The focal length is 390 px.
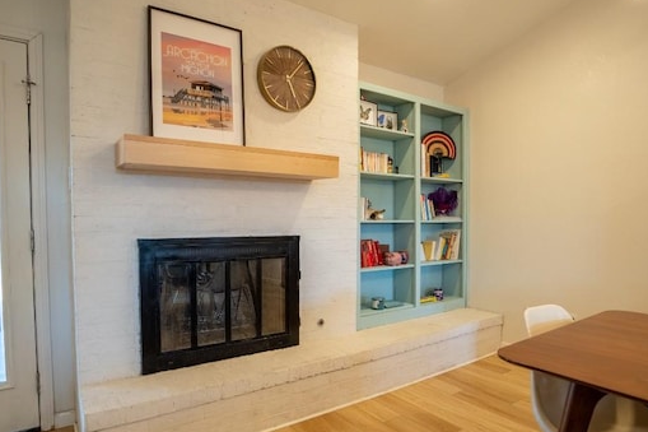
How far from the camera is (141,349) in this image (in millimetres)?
2050

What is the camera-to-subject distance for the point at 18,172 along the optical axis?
2.11 m

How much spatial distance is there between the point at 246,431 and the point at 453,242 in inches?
101

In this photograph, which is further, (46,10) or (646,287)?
(646,287)

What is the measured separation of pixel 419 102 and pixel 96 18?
94.5 inches

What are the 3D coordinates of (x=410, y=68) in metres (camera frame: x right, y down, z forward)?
(0.79, -1.35, 3.67)

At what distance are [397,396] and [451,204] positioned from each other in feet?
6.22

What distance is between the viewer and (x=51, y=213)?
2.17 metres

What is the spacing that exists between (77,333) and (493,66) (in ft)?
12.4

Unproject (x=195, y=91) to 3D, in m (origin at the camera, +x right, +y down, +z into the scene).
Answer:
(-0.73, -0.71, 2.23)

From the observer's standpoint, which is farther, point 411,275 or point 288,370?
point 411,275

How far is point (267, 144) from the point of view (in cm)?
253

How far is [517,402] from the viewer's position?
2.48 m

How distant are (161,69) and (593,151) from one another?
10.00 feet

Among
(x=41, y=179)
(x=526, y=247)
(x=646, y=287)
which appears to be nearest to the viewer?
(x=41, y=179)

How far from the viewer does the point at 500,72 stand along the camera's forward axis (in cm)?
354

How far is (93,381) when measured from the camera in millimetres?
1960

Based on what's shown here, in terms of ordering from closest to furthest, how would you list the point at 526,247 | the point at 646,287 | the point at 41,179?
the point at 41,179, the point at 646,287, the point at 526,247

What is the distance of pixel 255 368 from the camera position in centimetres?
214

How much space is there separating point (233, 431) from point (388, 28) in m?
2.96

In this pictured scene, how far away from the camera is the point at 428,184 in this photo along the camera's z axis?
3839 mm

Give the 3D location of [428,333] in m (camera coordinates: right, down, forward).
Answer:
(0.78, 0.89, 2.90)

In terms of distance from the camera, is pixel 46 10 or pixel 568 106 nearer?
pixel 46 10
